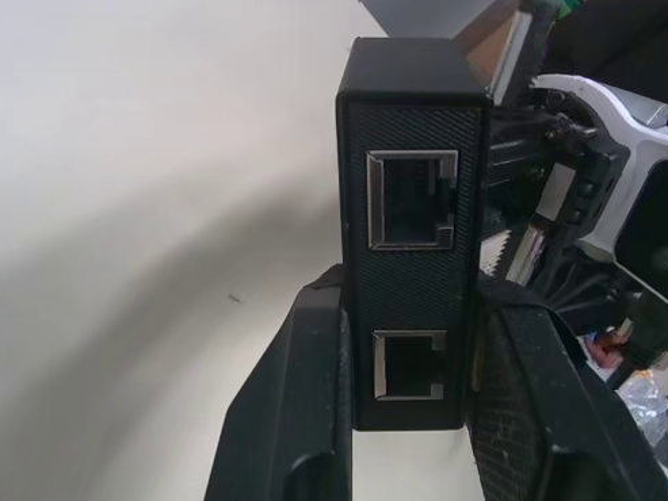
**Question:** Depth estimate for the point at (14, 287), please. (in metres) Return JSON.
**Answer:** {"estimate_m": 0.152}

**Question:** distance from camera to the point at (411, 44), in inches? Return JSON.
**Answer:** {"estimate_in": 3.8}

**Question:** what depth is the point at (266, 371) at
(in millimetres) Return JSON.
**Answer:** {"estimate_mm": 70}

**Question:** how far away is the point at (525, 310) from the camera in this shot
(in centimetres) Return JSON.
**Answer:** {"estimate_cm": 7.6}

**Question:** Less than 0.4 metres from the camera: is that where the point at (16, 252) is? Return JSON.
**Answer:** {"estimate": true}

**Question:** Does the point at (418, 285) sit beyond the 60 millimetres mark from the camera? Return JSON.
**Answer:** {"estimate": true}

